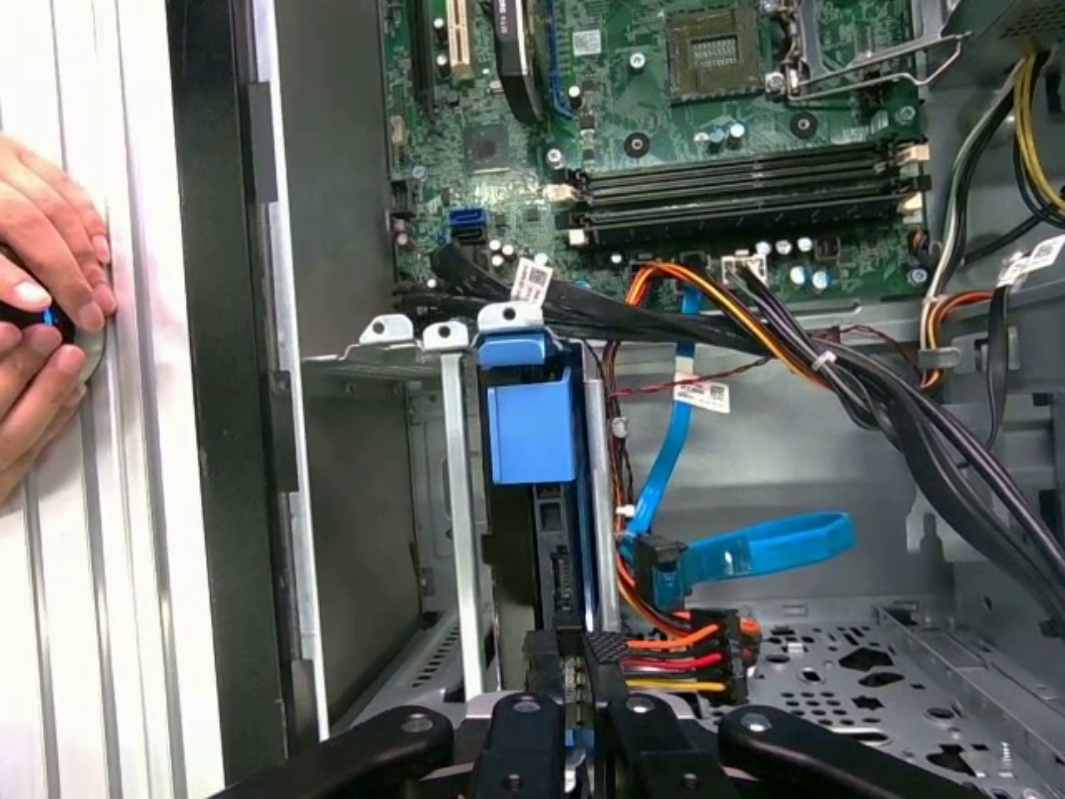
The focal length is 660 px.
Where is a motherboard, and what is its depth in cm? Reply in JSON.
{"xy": [596, 140], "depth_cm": 31.3}
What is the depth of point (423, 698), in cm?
22.4
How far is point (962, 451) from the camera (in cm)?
21.7
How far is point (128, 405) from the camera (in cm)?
36.9
